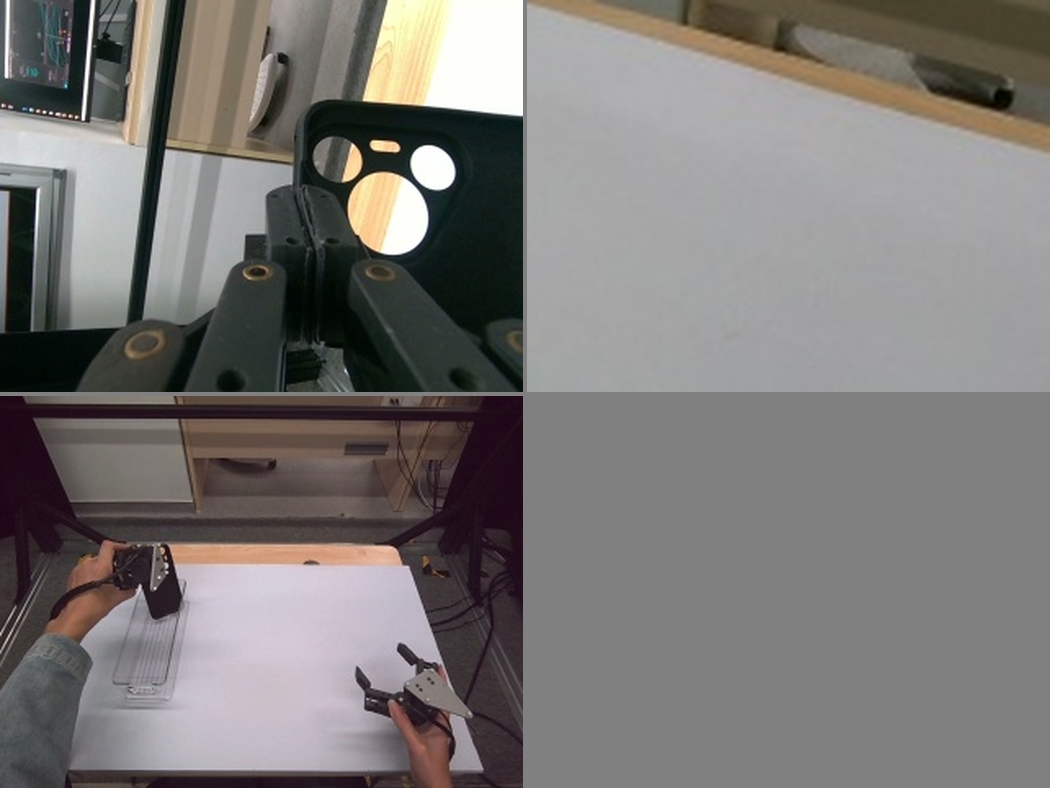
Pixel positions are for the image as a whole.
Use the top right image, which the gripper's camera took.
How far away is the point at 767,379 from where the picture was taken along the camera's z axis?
247 mm

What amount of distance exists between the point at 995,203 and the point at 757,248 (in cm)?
12.3

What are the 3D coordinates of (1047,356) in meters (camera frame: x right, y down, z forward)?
(0.082, 0.050, 0.283)

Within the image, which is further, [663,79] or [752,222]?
[663,79]

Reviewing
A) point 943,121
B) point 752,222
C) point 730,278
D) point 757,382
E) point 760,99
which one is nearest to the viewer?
point 757,382

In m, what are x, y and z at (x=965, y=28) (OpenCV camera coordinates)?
(0.308, -0.298, 1.461)

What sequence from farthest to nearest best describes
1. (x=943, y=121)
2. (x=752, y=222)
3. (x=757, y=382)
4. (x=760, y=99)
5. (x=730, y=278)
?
(x=943, y=121), (x=760, y=99), (x=752, y=222), (x=730, y=278), (x=757, y=382)

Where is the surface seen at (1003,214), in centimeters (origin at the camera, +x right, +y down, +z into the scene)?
(9.0, 0.7, 36.6)

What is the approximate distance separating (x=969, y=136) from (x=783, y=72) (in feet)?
0.469

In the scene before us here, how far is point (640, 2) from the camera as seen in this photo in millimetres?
1593

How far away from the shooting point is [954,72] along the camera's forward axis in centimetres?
223.2

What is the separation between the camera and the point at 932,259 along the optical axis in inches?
12.68

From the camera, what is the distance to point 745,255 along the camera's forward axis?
299 mm

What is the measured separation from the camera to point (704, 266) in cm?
28.8

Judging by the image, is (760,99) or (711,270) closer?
(711,270)

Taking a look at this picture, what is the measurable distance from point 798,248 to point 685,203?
0.158 feet

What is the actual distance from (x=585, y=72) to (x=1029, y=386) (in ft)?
0.867

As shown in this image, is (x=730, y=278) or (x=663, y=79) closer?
(x=730, y=278)

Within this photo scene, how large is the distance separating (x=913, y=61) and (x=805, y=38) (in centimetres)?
35.6

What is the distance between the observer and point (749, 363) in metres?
0.250

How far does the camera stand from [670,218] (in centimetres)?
31.0

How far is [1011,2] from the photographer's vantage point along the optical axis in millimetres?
1416
